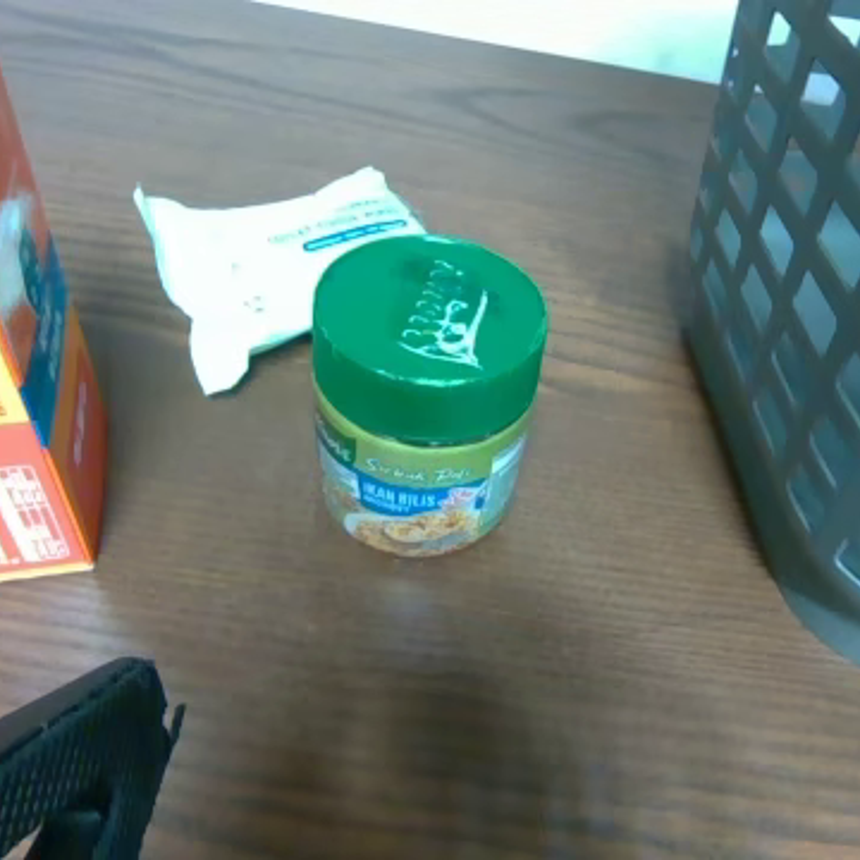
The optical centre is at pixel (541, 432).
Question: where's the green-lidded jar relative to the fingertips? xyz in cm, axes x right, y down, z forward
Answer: -3.1, -6.8, 12.0

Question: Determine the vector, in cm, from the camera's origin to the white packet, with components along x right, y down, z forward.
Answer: -11.2, -6.4, 28.8

